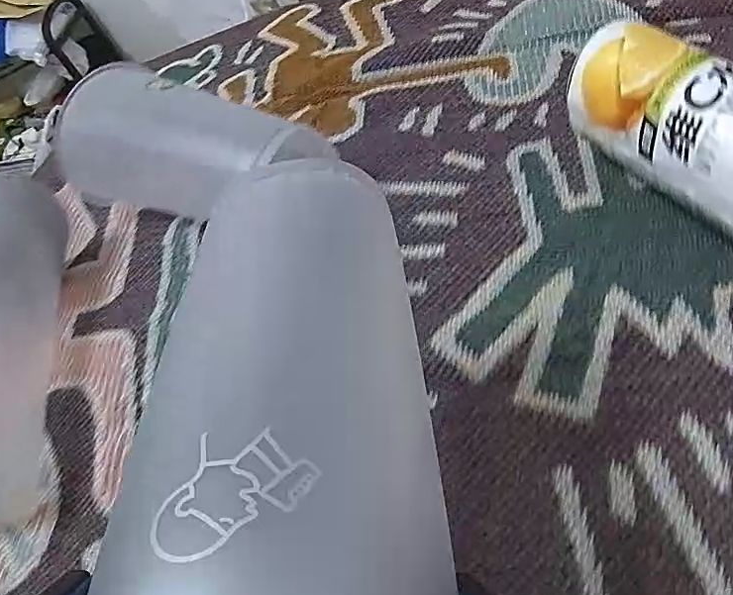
**What's the z-distance of pixel (632,565) from the camera?**
20.8 cm

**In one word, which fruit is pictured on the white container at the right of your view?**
orange

**How much further away from here is pixel (190,73) than pixel (244,581)?**
42.1 cm

**What's the distance from my viewpoint to the spot at (726,141)?**
23.1 cm

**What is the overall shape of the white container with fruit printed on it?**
a cylinder

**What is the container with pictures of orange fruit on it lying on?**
a patterned woven cloth

**Find out if the frosted cup at (280,447) is farther than 5 cm from the camera**
yes

